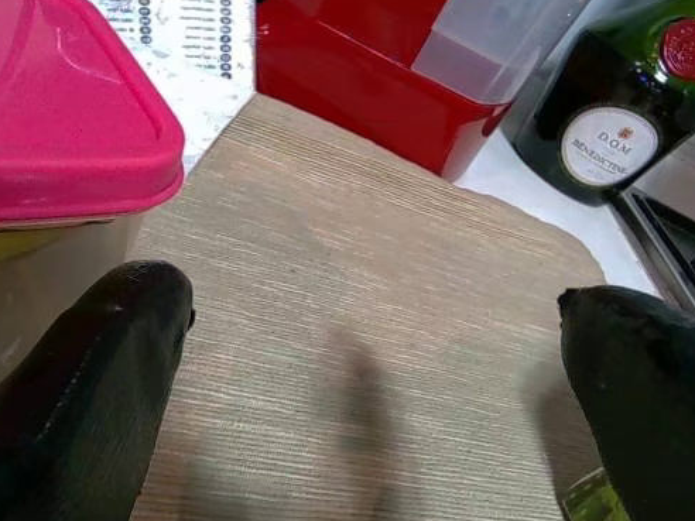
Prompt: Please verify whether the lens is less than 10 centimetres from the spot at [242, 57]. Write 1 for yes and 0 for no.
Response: 0

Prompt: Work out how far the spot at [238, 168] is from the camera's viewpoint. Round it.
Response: It's about 21 centimetres away.

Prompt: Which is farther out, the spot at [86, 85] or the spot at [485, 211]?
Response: That's the spot at [485, 211].

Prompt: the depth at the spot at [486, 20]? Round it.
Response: It's 24 centimetres away.

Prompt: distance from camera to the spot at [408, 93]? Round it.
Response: 26 centimetres or so.

